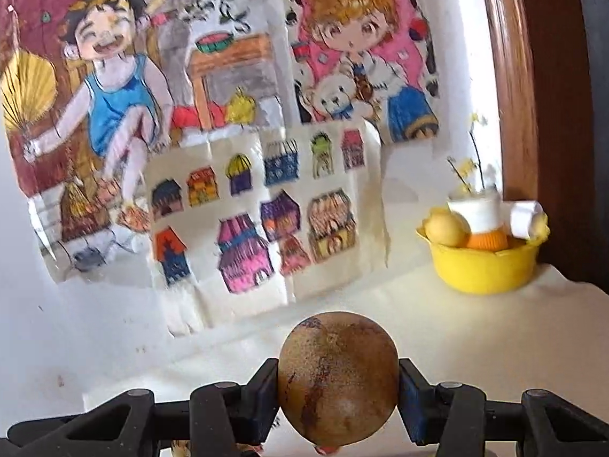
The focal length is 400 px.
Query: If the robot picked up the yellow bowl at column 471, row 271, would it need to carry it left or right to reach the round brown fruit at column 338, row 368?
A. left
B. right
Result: A
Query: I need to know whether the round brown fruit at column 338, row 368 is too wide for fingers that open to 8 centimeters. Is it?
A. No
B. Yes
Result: A
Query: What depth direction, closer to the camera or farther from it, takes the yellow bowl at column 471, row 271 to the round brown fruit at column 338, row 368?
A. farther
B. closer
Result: B
